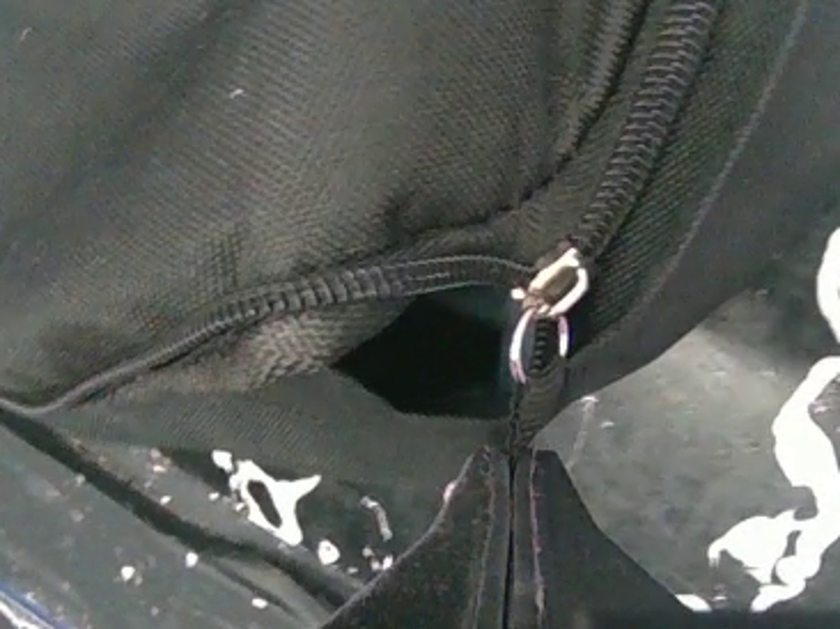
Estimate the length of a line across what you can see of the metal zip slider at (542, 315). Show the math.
Actual size ≈ 2.2 cm
Edge pixels: (521, 384), (565, 246)
Size in the image = √((565 − 521)² + (384 − 246)²) = 145 px
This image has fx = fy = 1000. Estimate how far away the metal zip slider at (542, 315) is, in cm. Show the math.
Distance = focal length × actual size ÷ size in the image = 1000 × 2.2 ÷ 145 = 15.2 cm
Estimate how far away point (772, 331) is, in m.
0.23
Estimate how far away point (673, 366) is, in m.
0.24
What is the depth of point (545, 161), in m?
0.14
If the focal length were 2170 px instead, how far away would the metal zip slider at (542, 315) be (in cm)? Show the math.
Distance = focal length × actual size ÷ size in the image = 2170 × 2.2 ÷ 145 = 32.9 cm
